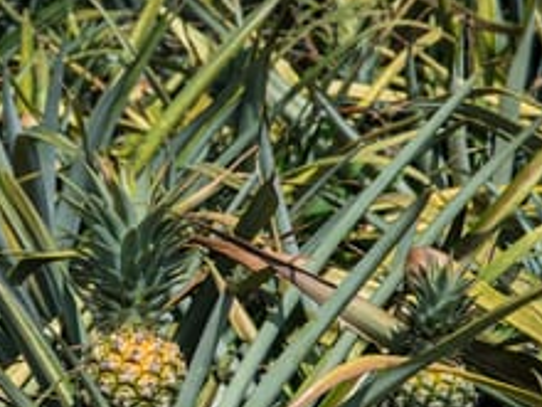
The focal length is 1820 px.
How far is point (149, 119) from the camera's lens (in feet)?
9.95

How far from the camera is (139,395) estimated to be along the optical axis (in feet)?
7.24

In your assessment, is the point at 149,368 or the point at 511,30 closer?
the point at 149,368

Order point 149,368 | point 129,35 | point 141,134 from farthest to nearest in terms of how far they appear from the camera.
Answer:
1. point 129,35
2. point 141,134
3. point 149,368

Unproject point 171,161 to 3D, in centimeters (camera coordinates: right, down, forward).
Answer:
(-14, -6, 250)

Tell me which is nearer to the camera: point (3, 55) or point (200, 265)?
point (200, 265)

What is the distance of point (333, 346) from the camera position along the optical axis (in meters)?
2.38

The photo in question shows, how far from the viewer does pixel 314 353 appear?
2.54 meters

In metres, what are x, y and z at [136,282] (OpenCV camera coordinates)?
(-0.17, 0.10, 2.27)

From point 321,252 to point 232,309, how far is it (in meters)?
0.21

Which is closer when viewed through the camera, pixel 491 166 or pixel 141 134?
pixel 491 166

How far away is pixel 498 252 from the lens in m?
2.70

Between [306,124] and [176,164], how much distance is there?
39 cm

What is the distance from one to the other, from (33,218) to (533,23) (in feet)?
3.67

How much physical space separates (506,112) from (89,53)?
717mm

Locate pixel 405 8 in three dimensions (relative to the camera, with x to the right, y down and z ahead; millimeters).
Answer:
(239, -348, 3264)

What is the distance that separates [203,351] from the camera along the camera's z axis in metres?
2.28

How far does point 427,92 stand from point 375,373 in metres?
1.20

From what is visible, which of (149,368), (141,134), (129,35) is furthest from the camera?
(129,35)

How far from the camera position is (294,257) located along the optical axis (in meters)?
2.35

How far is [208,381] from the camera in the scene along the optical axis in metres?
2.36

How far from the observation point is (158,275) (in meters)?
2.28

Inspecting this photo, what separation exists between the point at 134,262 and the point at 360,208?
1.07 feet
